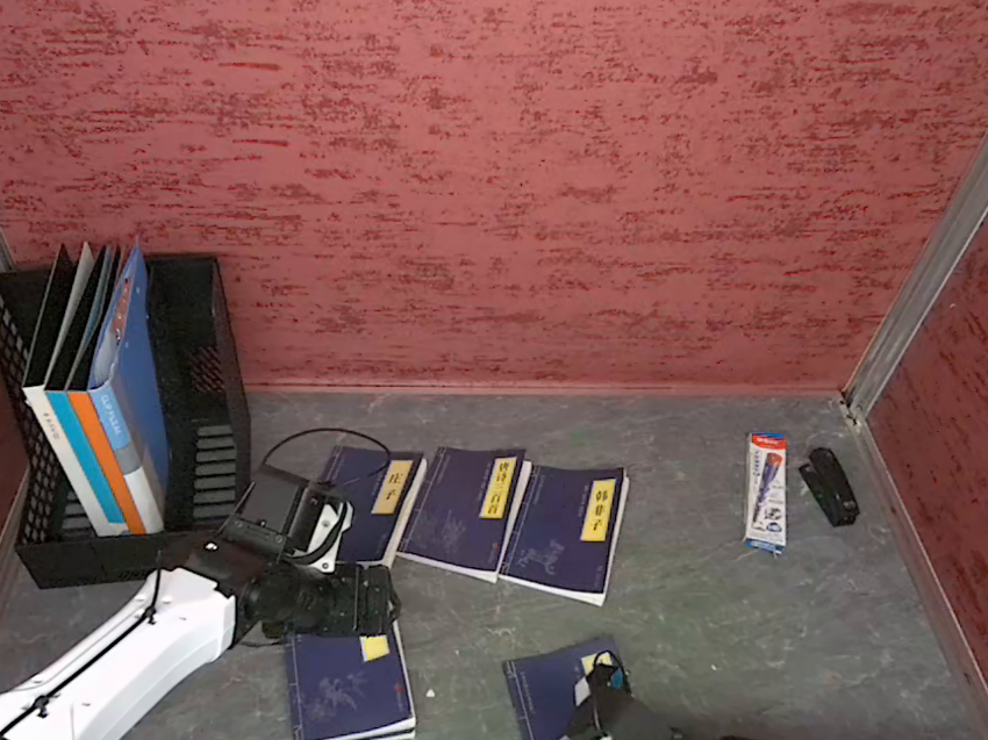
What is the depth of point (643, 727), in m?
0.665
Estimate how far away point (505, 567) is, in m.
1.037
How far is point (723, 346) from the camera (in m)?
1.192
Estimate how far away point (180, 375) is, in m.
1.112
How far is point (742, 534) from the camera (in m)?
1.077
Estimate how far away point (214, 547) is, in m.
0.638
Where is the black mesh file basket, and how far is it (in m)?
(116, 373), 0.807 m
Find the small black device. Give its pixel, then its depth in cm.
(823, 474), 109.5 cm
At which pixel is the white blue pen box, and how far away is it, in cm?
(765, 518), 108.0 cm
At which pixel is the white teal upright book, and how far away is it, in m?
(54, 408), 0.816 m
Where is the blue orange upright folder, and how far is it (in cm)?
(122, 409), 83.6 cm
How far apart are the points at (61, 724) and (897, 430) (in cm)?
115.7
